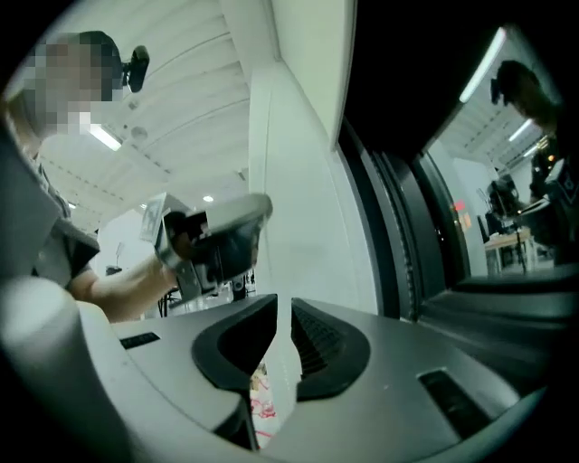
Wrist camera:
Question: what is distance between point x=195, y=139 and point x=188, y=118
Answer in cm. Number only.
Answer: 30.8

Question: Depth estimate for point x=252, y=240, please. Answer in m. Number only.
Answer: 0.187

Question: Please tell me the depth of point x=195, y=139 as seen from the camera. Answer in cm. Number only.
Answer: 132.4

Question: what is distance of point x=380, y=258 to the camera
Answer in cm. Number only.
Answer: 22.8

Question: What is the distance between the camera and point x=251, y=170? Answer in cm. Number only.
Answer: 34.1

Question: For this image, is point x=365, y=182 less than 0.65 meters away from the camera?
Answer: yep

